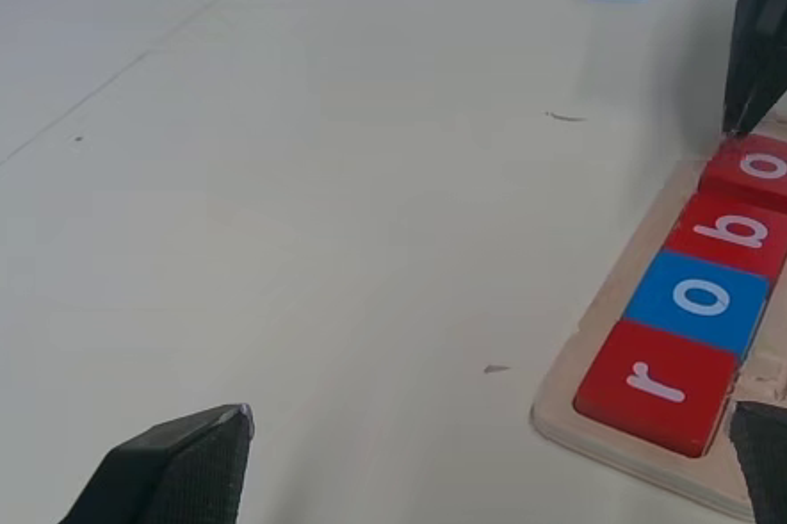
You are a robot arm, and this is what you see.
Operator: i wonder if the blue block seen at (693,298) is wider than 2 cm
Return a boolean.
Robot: true
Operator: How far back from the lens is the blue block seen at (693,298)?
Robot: approx. 186 mm
